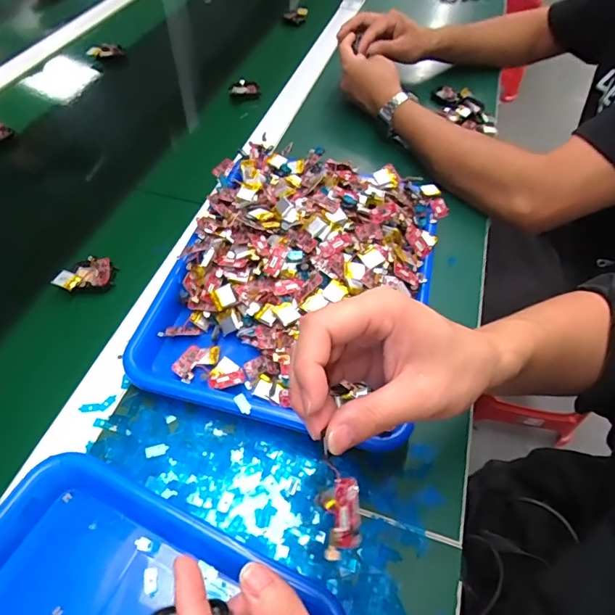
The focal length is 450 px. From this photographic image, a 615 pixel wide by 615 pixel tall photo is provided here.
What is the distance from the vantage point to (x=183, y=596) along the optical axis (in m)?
0.21

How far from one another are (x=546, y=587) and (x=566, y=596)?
0.02 metres

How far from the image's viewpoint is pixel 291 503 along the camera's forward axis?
344 mm

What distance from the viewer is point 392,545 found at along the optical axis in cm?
33.4

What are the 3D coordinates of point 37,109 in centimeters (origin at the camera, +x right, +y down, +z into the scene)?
(-75.8, -55.6, 125.0)

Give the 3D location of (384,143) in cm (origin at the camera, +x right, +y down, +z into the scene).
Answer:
(10.9, -23.4, 63.6)

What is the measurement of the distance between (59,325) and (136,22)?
3.204 feet

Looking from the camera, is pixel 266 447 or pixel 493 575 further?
pixel 493 575

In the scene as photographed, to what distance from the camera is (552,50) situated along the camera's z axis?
775 mm

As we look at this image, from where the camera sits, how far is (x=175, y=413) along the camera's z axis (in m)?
0.39

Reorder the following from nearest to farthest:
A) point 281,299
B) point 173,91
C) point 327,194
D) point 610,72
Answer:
point 281,299 → point 327,194 → point 610,72 → point 173,91

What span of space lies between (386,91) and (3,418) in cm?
60.2

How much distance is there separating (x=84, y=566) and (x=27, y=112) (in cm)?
130.9

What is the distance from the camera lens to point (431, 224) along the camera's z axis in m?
0.50

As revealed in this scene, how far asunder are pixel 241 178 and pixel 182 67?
859 millimetres

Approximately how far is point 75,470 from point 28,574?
0.07 m

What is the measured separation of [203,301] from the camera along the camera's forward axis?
41.4 centimetres

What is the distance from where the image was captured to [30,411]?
43.5 cm

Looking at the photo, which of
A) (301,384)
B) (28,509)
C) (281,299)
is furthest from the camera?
(281,299)

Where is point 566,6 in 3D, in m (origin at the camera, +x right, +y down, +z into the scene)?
(0.422, -0.492, 0.728)

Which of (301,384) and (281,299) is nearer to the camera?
(301,384)

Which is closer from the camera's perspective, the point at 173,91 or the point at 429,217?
the point at 429,217

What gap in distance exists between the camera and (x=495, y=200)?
0.53m
